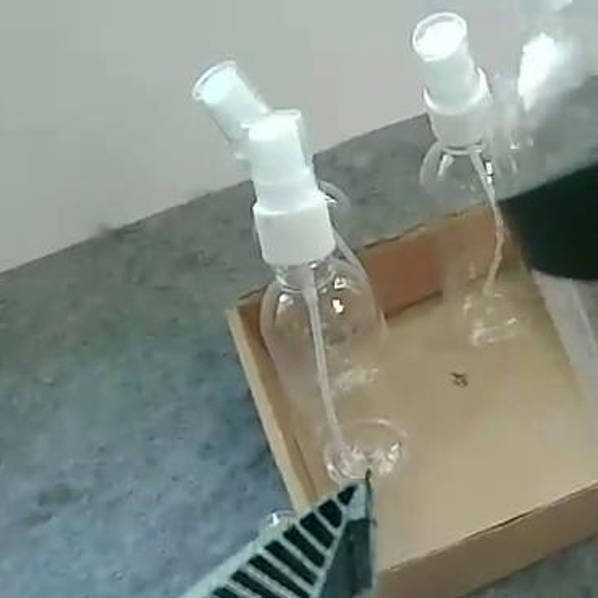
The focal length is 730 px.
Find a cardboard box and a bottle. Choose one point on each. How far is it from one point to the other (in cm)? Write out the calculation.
Cardboard box: pixel (508, 480), depth ≈ 28.2 cm
Bottle: pixel (320, 322), depth ≈ 23.7 cm
Difference across the image ≈ 8.9 cm
Depth difference = 28.2 - 23.7 = 4.5 cm
Distance = sqrt(difference across the image^2 + depth difference^2) = sqrt(8.9^2 + 4.5^2) = 10.0 cm
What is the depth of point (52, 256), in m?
0.453
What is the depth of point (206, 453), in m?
0.323
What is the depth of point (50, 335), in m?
0.400
